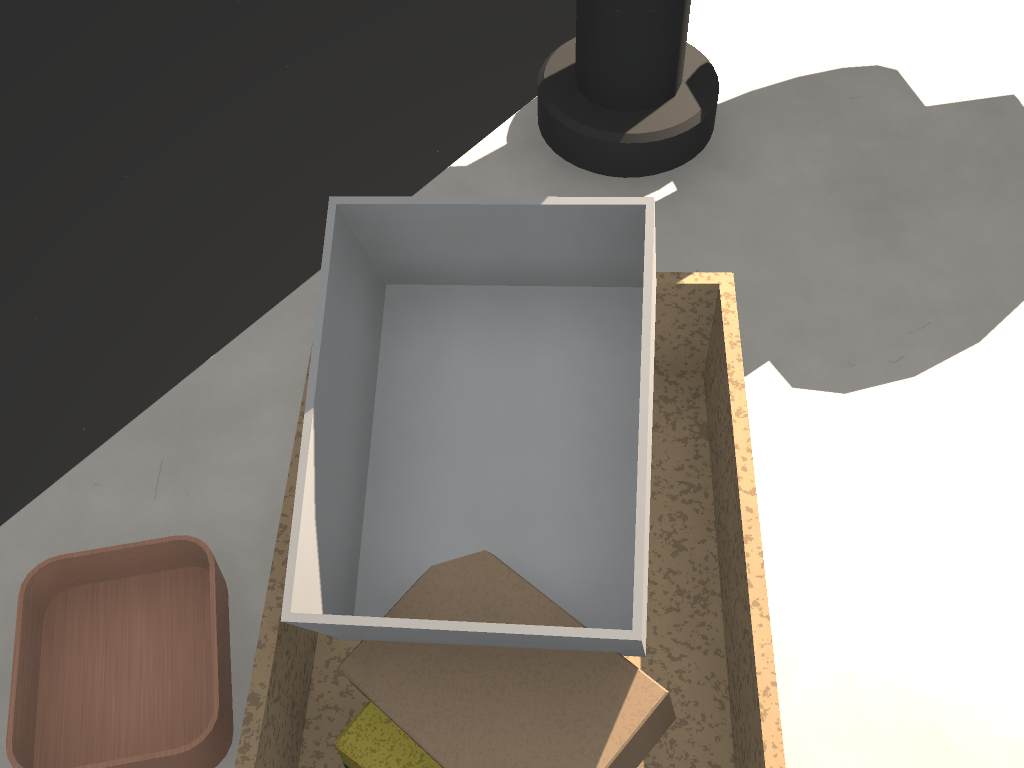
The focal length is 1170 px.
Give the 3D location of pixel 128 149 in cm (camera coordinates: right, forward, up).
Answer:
(-68.1, 207.7, 41.6)

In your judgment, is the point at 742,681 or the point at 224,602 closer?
the point at 742,681

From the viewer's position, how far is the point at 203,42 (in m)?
2.263

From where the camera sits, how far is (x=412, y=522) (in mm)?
497

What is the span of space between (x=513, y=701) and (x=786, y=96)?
476 mm

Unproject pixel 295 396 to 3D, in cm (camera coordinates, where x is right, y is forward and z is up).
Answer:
(-11.6, 62.5, -0.7)

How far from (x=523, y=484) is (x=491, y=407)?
0.037m

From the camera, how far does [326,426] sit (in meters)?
0.443

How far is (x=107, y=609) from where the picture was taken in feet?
1.795

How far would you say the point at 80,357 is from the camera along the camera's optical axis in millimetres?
1787

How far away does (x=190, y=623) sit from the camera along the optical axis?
1.777 feet

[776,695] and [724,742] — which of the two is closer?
[776,695]

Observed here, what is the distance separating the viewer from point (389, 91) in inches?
84.97

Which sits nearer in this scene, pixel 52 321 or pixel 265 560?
pixel 265 560

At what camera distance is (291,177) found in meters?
2.022

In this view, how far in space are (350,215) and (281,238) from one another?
59.74 inches

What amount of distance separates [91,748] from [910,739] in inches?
13.92
